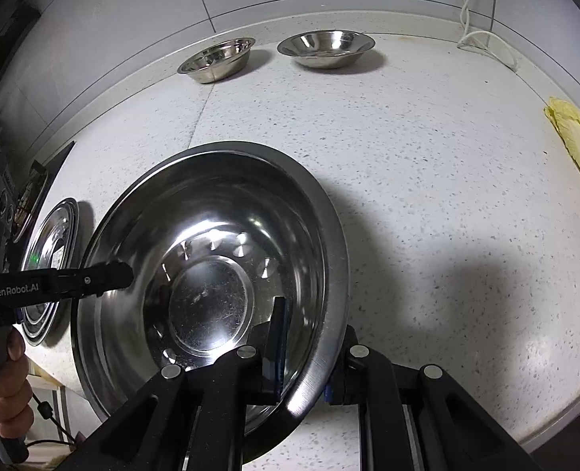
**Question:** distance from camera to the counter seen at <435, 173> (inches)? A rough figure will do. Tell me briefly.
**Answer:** Estimated at 6 inches.

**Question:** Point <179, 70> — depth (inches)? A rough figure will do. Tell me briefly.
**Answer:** Roughly 11 inches.

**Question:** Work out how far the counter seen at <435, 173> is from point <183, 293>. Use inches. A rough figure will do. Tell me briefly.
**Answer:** roughly 8 inches

